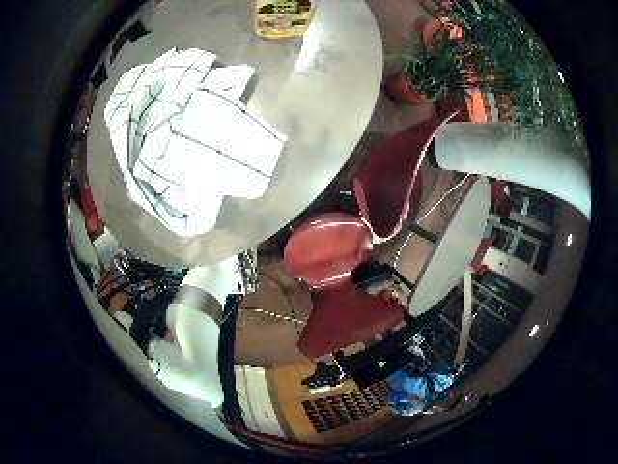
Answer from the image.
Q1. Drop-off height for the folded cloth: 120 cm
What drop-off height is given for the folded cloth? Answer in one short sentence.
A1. The given drop-off height is 120 cm.

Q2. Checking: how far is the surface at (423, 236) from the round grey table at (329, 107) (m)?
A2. approx. 1.057 meters

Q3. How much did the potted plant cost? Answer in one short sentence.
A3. The photo doesn't show what the plant cost, so I can't tell.

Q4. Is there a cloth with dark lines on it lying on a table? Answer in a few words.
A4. Yes, there is.

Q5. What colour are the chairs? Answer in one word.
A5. Red

